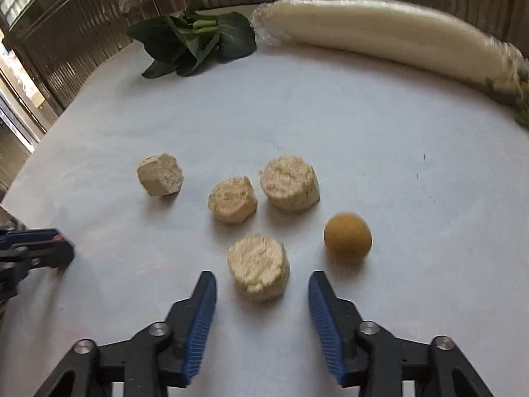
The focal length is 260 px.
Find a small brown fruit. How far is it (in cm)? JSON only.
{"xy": [348, 240], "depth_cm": 11.6}
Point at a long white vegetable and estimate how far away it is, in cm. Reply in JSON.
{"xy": [416, 36], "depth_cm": 16.9}
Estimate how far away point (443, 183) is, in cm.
13.7
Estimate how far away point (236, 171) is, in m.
0.174
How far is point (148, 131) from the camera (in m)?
0.223
